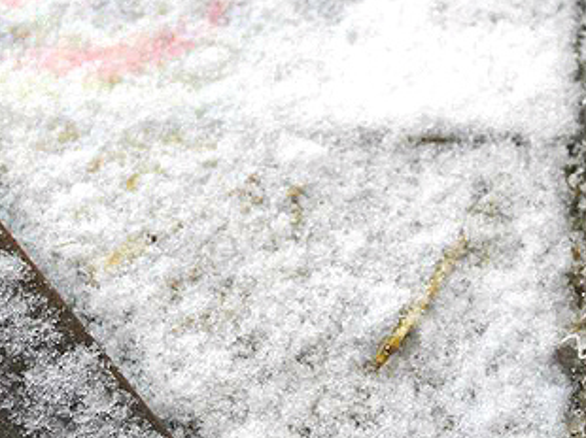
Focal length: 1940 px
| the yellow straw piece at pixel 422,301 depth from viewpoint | 21.7 inches. |
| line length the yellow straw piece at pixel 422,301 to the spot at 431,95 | 2.9 inches. |
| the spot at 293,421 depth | 20.9 inches. |
